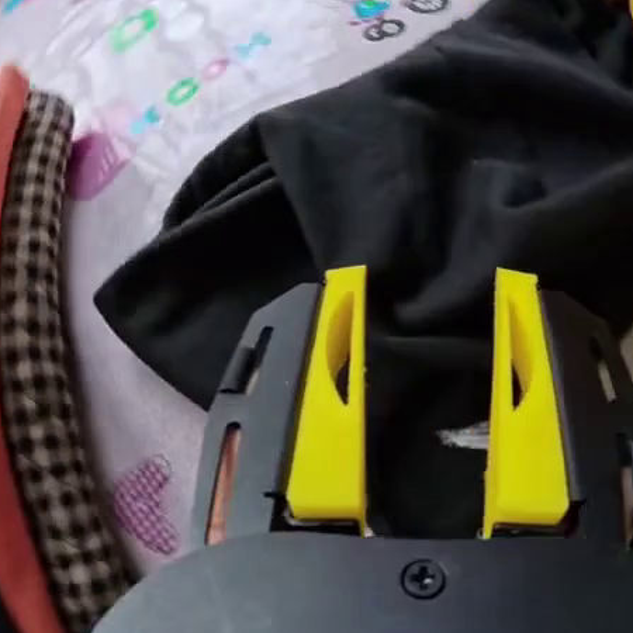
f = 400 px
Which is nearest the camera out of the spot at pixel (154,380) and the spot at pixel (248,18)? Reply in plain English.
The spot at pixel (154,380) is closer.
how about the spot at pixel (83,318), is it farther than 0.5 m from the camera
No.
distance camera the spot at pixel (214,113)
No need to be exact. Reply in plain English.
Roughly 0.38 m.
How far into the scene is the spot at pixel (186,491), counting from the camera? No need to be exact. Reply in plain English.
It's 0.31 m away.
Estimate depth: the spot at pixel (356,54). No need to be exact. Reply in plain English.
About 0.36 m.
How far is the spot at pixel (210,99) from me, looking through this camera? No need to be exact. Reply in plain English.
It's about 0.39 m away.
